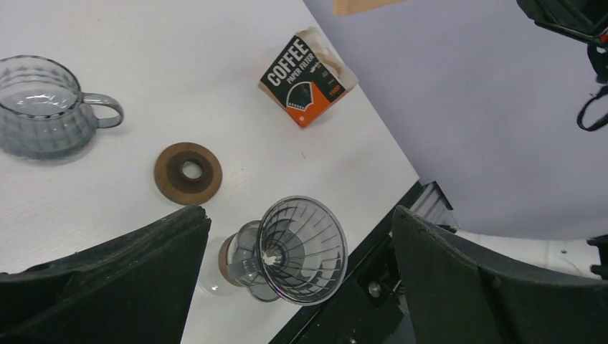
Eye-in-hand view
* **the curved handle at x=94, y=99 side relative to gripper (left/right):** left
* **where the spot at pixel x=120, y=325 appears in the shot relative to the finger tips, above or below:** below
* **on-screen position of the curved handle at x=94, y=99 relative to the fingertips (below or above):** above
